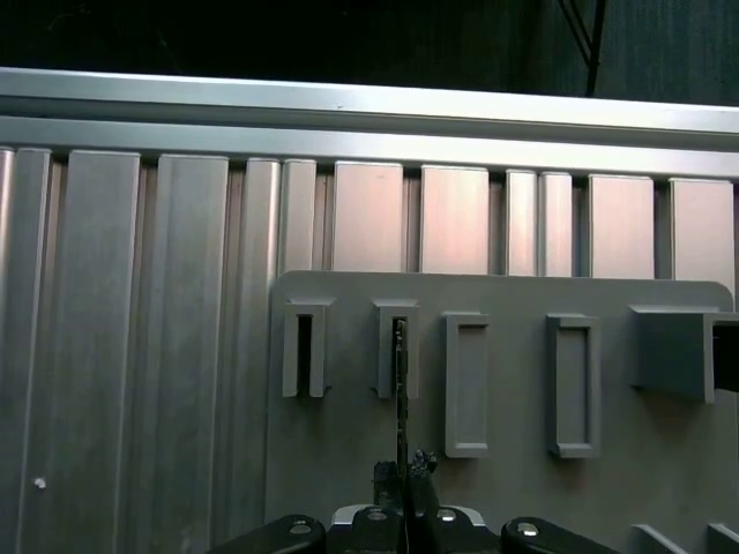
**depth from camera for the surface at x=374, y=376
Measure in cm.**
19.5

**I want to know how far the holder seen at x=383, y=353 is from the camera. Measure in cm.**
19.1

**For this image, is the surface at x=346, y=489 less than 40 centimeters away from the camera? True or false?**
True.

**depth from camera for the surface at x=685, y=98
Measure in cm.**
110.0

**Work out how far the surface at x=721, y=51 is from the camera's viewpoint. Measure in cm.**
111.8

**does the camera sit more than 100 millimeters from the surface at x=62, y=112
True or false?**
True.

